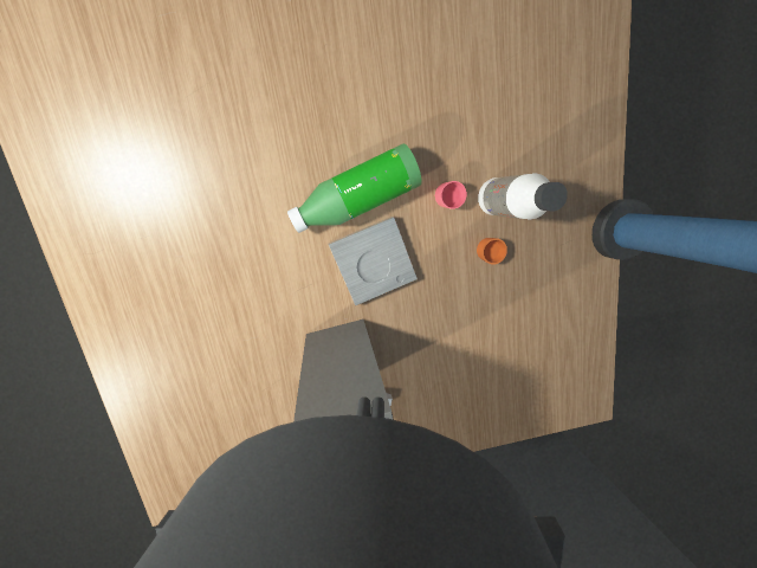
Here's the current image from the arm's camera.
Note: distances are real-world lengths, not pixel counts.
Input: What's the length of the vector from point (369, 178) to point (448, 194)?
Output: About 126 mm.
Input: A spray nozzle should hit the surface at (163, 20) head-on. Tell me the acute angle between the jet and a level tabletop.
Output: About 90 deg.
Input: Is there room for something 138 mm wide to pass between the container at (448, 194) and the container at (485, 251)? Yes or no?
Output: No.
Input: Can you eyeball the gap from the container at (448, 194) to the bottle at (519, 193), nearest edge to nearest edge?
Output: About 29 mm.
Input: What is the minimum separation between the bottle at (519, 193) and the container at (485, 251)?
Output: About 31 mm.
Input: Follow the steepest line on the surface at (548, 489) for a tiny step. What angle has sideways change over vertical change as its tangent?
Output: About 0 deg.
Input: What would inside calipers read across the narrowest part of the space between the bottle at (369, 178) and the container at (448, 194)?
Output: About 30 mm.
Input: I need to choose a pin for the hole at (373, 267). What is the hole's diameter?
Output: About 46 mm.
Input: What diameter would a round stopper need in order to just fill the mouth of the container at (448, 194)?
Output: About 33 mm.
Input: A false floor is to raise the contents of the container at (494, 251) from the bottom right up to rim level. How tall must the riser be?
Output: About 16 mm.
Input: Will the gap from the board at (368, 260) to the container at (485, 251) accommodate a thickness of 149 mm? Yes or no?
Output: No.
